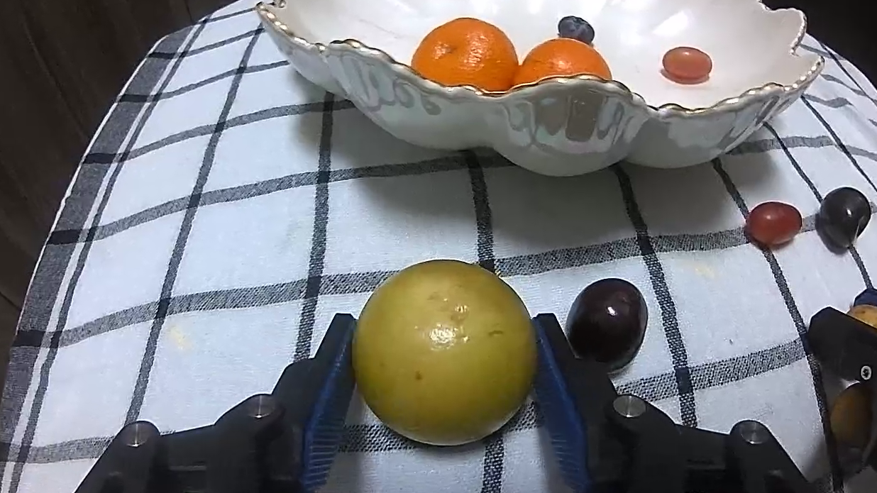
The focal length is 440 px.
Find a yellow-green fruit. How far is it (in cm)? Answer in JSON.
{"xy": [442, 340], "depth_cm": 8.8}
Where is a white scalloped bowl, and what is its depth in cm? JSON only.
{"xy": [348, 16], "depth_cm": 22.8}
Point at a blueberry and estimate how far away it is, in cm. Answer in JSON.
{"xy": [572, 26], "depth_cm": 22.2}
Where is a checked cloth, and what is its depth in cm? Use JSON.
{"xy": [237, 206], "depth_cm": 16.8}
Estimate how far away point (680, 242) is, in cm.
15.1
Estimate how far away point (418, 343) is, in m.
0.09
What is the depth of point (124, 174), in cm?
18.2
